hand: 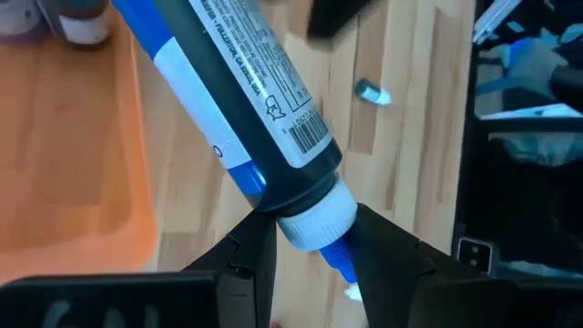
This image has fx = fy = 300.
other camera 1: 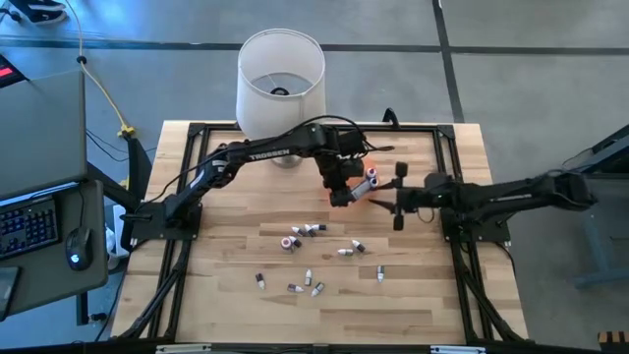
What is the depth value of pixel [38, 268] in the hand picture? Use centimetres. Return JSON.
{"result_cm": 19.4}
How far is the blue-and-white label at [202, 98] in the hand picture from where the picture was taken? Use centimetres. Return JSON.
{"result_cm": 7.9}
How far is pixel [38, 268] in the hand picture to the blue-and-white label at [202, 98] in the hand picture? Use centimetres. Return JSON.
{"result_cm": 20.4}
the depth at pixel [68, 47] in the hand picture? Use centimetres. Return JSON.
{"result_cm": 19.7}
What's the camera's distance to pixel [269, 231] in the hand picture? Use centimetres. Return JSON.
{"result_cm": 8.0}
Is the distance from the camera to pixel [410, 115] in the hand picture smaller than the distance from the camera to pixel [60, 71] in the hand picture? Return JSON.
{"result": false}
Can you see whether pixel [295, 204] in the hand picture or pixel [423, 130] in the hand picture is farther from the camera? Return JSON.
{"result": "pixel [423, 130] in the hand picture"}
